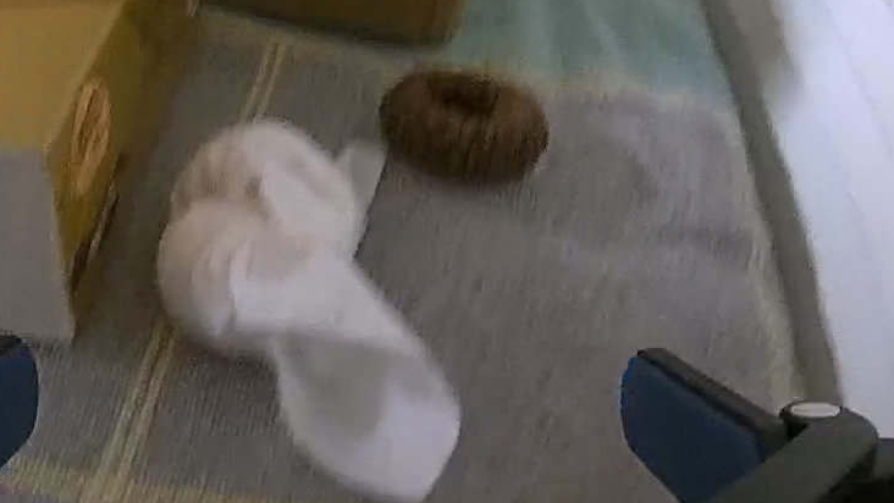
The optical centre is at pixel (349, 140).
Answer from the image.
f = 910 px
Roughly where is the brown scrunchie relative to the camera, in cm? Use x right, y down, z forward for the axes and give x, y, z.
[3.3, -0.3, 22.0]
